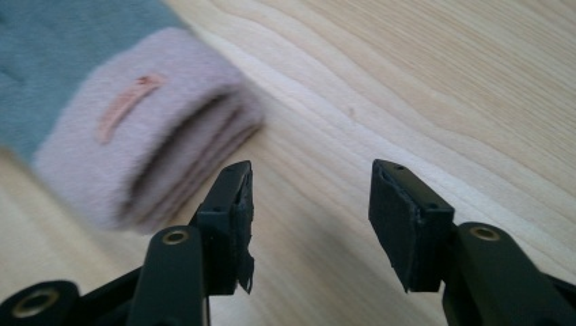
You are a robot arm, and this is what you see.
How wide does the pinkish-grey cloth seen at (125,171) measure? No need to be exact. roughly 8 cm
For this image, determine the depth of the pinkish-grey cloth seen at (125,171). No need to be exact. roughly 10 cm
